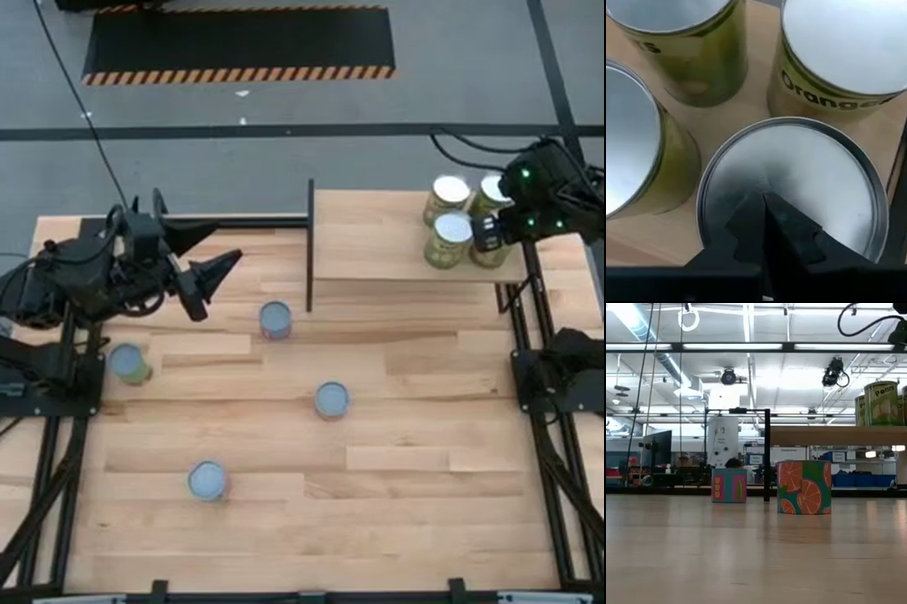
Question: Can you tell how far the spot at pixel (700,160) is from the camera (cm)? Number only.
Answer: 20.7

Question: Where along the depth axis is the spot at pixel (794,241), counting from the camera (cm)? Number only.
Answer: 7.0

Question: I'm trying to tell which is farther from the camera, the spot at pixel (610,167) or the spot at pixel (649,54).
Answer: spot at pixel (649,54)

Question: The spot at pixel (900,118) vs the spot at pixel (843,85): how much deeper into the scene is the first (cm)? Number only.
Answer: 10.4

